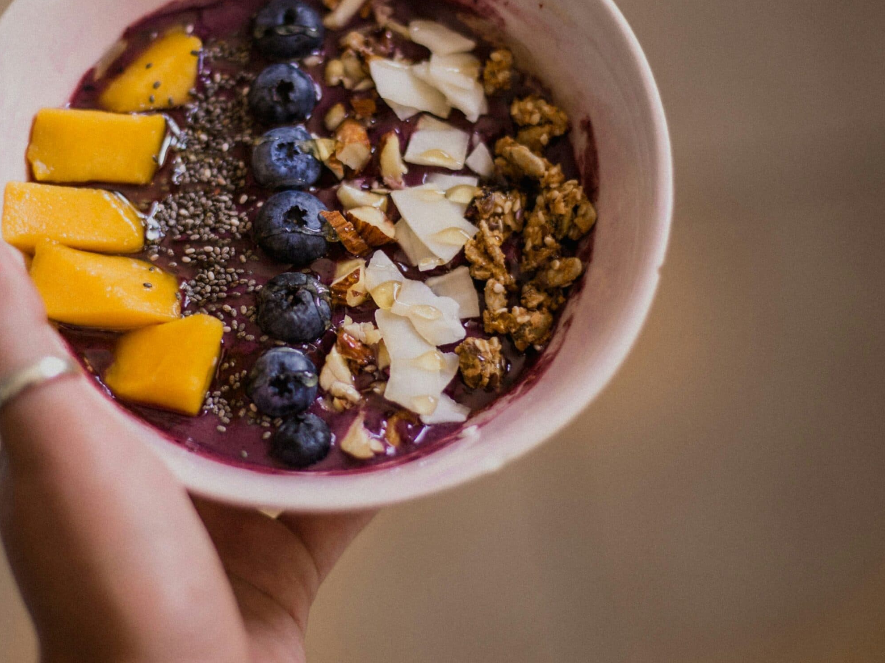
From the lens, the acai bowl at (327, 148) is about 27 cm away.
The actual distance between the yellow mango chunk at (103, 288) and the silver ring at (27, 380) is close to 3 cm.
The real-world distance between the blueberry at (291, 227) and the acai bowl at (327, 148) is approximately 2 cm.
